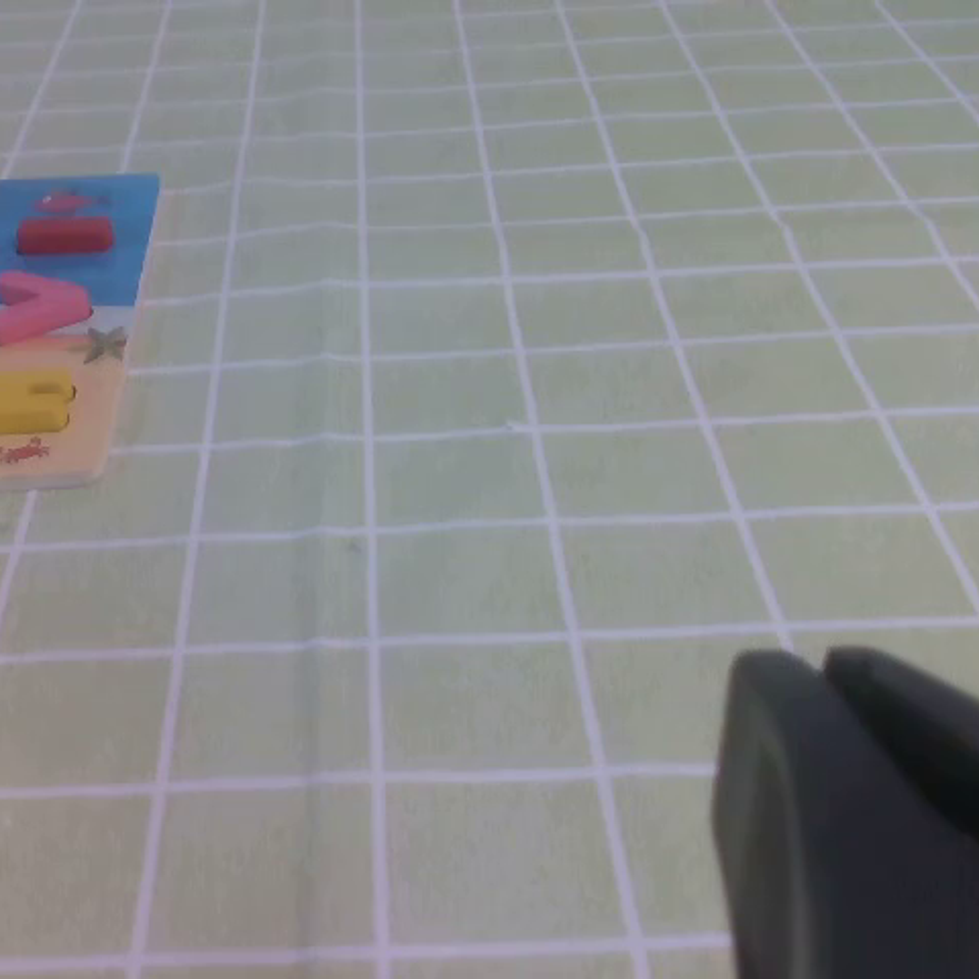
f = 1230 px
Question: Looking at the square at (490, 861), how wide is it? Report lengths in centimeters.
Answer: 4.4 cm or so.

